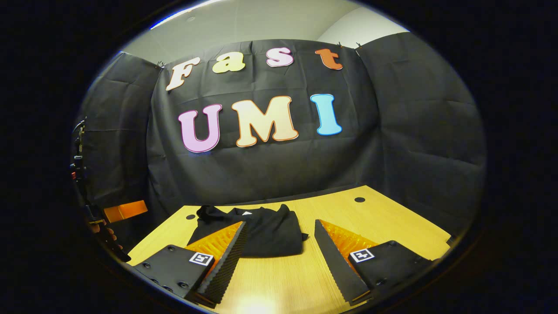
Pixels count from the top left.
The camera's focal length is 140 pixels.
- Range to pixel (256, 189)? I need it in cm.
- That's 79.9 cm.
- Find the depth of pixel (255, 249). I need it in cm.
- Looks like 34.1 cm.
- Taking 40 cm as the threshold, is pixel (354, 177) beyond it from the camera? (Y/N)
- Y
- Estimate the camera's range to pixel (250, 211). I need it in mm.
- Depth: 597 mm.
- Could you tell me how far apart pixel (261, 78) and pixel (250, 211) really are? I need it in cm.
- Straight line: 84.1 cm.
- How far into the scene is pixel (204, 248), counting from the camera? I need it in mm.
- It's about 87 mm away.
